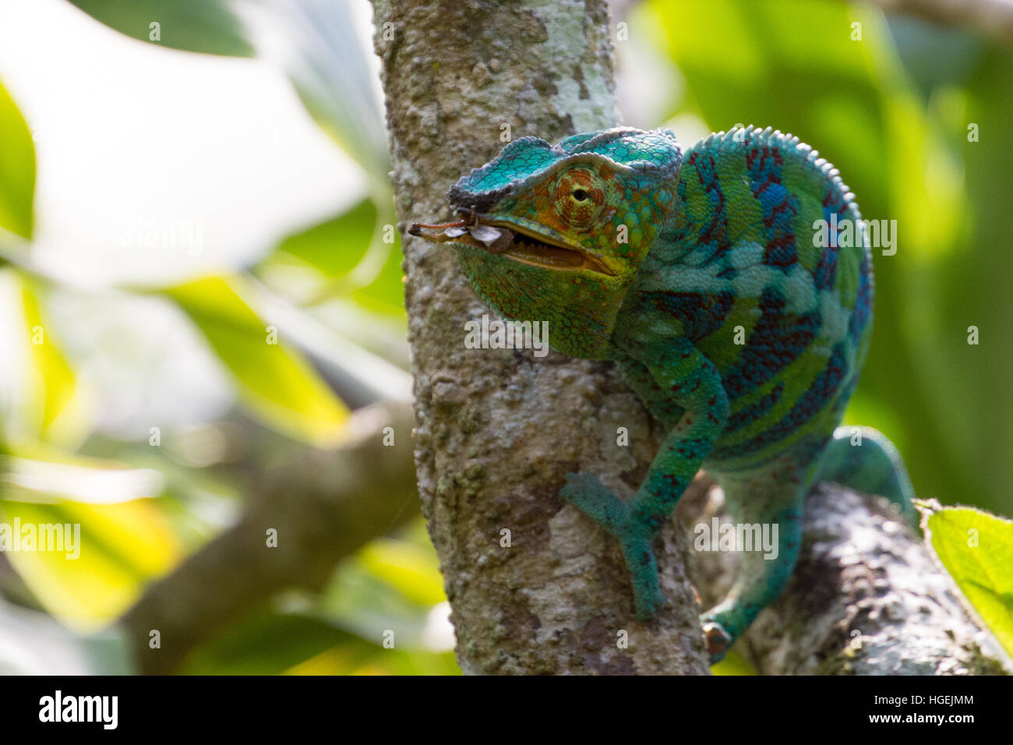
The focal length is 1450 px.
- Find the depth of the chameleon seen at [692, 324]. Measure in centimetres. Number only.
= 29.2
